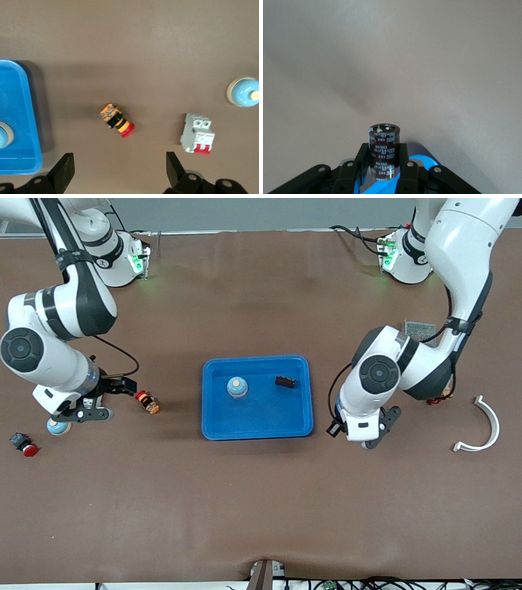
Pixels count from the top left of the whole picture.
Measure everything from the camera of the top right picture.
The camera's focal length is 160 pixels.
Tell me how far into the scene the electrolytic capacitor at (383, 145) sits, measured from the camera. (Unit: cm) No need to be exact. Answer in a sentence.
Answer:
The electrolytic capacitor at (383, 145) is at a depth of 14 cm.
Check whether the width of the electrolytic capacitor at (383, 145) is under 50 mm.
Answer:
yes
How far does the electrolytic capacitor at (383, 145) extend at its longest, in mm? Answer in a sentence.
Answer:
Physically, the electrolytic capacitor at (383, 145) is about 52 mm in length.
